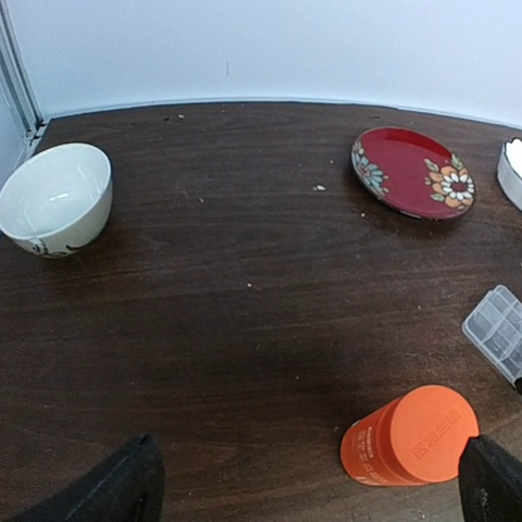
(1) Suppose the image is cut down the middle and the two halves trade places. Would the orange bottle at (411, 443) then sit in the right-hand half?
A: no
B: yes
Solution: A
(2) If the orange bottle at (411, 443) were pushed a little toward the right edge of the frame, would it get farther from the centre?
A: yes
B: no
Solution: A
(3) Going by the picture, should the red plate at (411, 173) be shifted left or right to make it more off-centre?
A: left
B: right
Solution: B
